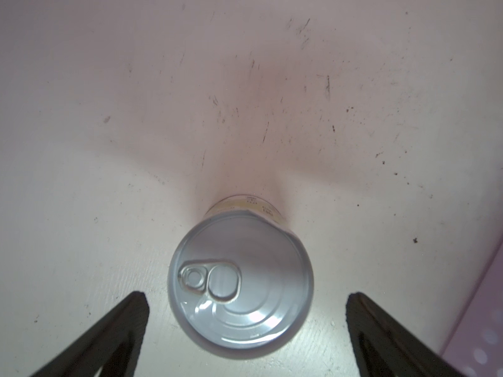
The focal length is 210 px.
Input: Q: how far are the fingertips from the can at x=241, y=276? In cm, please.
Output: 1.6
